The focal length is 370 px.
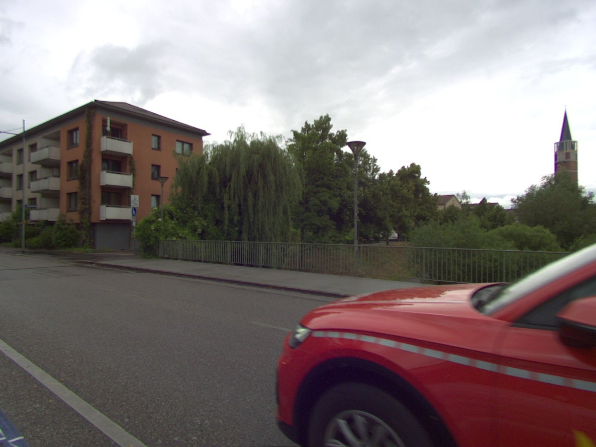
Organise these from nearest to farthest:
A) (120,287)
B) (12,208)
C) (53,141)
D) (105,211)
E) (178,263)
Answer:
(120,287)
(178,263)
(105,211)
(53,141)
(12,208)

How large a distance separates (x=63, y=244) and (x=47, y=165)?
11327mm

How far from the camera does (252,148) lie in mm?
23737

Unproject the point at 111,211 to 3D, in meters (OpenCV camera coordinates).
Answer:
(-15.44, -0.99, 29.76)

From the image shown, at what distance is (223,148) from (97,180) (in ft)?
44.8

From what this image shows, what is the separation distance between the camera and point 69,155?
32.3 m

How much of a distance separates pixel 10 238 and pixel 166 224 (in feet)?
101

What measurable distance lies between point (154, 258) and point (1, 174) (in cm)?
3404

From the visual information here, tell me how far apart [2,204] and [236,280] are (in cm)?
4690

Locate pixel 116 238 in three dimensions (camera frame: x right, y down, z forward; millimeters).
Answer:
(-15745, 1224, 31293)

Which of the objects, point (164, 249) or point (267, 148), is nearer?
point (164, 249)

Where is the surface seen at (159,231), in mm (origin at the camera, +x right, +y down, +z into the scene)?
(-7542, 429, 19722)

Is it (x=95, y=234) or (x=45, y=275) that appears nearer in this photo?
(x=45, y=275)

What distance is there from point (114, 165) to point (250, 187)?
16.5 metres

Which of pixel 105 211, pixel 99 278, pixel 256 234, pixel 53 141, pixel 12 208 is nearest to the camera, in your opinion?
pixel 99 278

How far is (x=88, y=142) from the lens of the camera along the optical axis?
30015 mm

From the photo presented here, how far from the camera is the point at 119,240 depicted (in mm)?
31537

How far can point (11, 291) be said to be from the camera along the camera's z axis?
30.1 ft

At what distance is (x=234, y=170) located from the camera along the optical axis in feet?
76.2

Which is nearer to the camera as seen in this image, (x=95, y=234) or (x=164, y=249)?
(x=164, y=249)

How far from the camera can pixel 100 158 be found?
30.0 m

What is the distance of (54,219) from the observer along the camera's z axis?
32947 mm

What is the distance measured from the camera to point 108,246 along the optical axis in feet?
101
